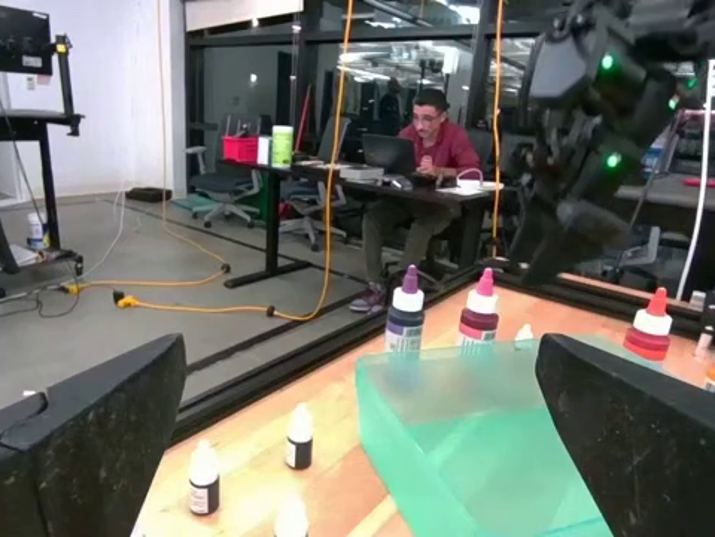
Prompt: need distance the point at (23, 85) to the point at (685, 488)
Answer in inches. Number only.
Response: 159.4

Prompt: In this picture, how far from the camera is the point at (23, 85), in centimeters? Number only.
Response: 312.1

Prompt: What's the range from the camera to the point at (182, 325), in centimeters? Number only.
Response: 224.4

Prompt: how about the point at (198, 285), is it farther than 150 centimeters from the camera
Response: yes

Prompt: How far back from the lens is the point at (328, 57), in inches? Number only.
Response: 145.4

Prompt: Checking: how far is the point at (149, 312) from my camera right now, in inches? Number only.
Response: 92.2

